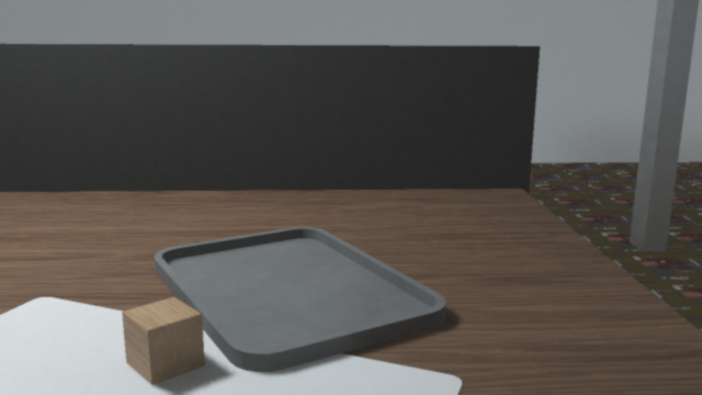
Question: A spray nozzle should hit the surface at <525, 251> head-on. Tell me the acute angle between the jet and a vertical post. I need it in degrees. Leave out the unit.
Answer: 0

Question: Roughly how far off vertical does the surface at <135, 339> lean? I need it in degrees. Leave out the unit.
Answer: 0

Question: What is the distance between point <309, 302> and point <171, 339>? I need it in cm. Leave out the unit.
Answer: 16.5

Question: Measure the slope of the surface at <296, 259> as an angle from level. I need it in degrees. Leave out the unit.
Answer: 0

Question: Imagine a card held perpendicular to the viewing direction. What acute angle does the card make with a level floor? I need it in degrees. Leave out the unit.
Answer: 75

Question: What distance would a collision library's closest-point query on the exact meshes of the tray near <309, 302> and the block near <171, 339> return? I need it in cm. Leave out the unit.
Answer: 1.9

